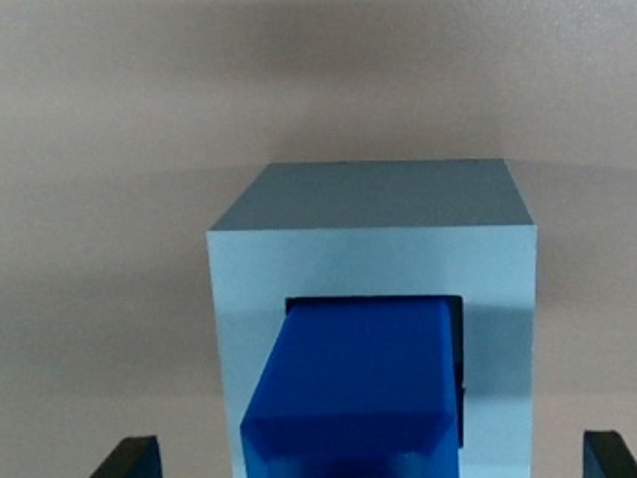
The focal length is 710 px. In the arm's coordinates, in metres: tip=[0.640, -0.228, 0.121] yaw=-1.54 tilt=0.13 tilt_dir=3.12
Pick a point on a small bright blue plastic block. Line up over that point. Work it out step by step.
Small bright blue plastic block: pixel (348, 430)
Where the gripper would land: (379, 428)
Offset right in the picture ≈ -0.005 m
Offset up in the picture ≈ 0.004 m
Picture right, in the arm's axes = (cos(yaw), sin(yaw)) = (cos(-1.54), sin(-1.54)) = (0.031, -1.000)
Picture up, in the arm's axes = (-sin(yaw), cos(yaw)) = (1.000, 0.031)
Move = offset right × picture right + offset up × picture up = -0.005 × (0.031, -1.000) + 0.004 × (1.000, 0.031) = (0.004, 0.005) m
New position = tip + move = (0.640, -0.228) + (0.004, 0.005) = (0.644, -0.223) m
Length of the move = √(0.004² + 0.005²) = 0.006 m
Lined up to begin with (within 0.02 m)? 0.006 < 0.02, so yes
